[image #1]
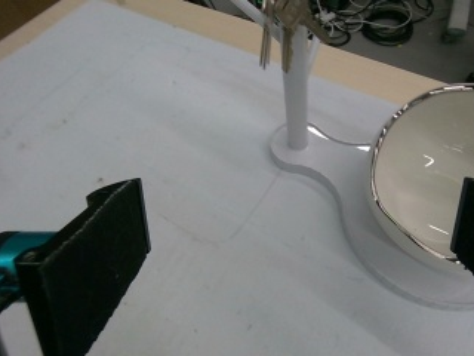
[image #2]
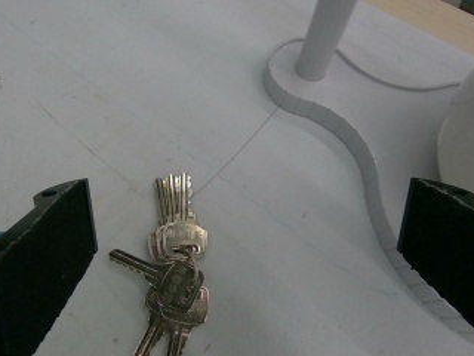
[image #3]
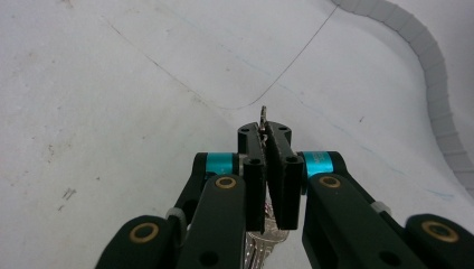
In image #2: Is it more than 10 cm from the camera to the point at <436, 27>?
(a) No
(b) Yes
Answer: (b) Yes
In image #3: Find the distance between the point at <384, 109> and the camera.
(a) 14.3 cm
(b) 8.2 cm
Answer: (a) 14.3 cm
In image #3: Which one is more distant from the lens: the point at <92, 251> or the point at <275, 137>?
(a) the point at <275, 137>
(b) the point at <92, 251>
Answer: (b) the point at <92, 251>
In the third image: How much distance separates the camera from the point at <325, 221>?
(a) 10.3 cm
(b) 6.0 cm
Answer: (b) 6.0 cm
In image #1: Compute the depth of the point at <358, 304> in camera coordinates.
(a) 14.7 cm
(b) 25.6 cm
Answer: (b) 25.6 cm
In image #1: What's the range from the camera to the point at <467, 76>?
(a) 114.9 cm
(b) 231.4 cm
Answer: (a) 114.9 cm
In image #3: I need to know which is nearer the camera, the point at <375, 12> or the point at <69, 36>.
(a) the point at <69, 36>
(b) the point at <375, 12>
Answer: (b) the point at <375, 12>
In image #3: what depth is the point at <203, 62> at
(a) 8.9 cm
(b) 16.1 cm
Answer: (b) 16.1 cm
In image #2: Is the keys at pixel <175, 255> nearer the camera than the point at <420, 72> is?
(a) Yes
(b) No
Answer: (a) Yes
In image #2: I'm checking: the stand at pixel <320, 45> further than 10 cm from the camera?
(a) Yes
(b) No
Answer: (a) Yes
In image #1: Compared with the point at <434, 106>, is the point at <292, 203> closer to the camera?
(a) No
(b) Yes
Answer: (a) No
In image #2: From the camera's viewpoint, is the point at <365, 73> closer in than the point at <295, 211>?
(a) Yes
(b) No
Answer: (b) No
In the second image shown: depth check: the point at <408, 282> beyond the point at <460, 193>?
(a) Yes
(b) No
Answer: (a) Yes
